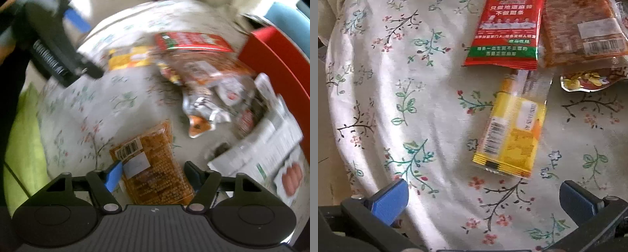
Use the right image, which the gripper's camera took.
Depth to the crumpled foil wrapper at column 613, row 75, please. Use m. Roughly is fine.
approx. 0.17 meters
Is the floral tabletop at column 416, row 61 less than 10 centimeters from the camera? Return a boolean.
false
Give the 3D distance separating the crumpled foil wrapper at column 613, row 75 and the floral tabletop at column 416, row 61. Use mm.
approx. 174 millimeters
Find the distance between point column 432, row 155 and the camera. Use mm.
approx. 193 millimeters
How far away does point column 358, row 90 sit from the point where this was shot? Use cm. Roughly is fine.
approx. 23 centimeters
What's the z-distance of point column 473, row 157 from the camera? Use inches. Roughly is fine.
approx. 7 inches
